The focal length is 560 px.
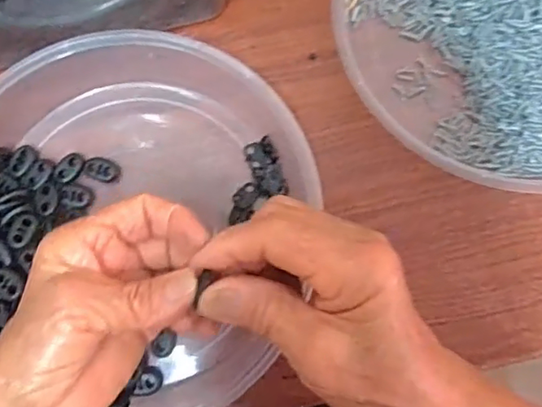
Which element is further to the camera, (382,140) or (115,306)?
(382,140)

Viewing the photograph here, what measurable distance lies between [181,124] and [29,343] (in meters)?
0.176

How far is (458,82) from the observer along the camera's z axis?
363 millimetres

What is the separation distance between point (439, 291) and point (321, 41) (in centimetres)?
17.9

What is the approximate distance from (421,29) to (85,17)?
21.5cm

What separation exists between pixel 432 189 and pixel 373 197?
0.122 feet

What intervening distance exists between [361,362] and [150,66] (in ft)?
0.812

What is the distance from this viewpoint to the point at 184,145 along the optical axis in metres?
0.364

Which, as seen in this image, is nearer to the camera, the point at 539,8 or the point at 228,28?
the point at 539,8

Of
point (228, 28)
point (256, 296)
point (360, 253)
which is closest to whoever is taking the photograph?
point (360, 253)

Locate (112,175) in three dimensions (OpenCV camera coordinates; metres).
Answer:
(-0.100, -0.018, 0.357)

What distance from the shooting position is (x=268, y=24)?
0.379m

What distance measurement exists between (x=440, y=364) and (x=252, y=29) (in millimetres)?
250

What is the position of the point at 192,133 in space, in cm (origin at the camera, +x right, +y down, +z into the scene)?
(-5.2, -4.6, 36.7)

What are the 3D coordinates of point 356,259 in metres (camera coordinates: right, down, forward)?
(0.033, 0.021, 0.215)

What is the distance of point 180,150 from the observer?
0.363 m

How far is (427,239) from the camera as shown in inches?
13.78

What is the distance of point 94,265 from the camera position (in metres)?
0.262

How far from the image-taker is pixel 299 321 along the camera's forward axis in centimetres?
23.0

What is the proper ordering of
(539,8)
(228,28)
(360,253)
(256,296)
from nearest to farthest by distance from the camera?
1. (360,253)
2. (256,296)
3. (539,8)
4. (228,28)

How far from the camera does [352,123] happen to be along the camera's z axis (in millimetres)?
365

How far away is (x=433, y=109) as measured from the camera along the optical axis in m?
0.360

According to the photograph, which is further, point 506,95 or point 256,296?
point 506,95
